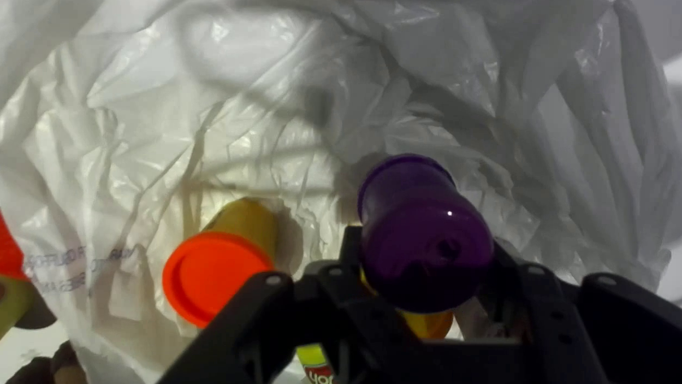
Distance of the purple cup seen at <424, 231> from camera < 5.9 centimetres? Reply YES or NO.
NO
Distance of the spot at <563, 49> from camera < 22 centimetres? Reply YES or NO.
YES
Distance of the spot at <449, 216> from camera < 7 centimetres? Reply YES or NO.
NO
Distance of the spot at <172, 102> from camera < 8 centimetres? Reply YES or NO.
NO
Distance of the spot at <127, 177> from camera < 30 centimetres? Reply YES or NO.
YES
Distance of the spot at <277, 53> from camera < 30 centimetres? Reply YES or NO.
YES
